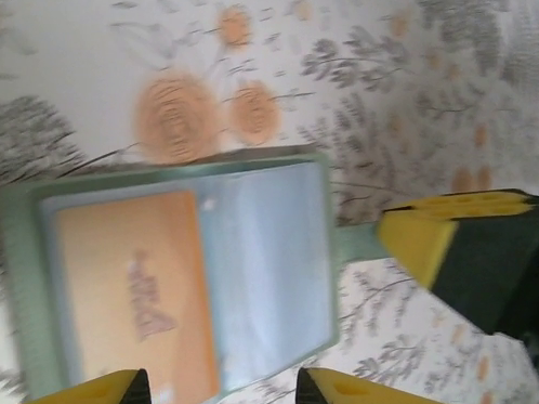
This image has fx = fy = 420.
Sweeping your eyes across from the right edge, would the orange card at [133, 269] be seen after or before the midpoint?
=> after
Measured horizontally, which side edge of the photo is a shorter distance from the grey-green folding card holder at [23, 232]: left or right?
=> left
Which side of the frame, right or left, is free of the orange card at [133, 269]?
=> right
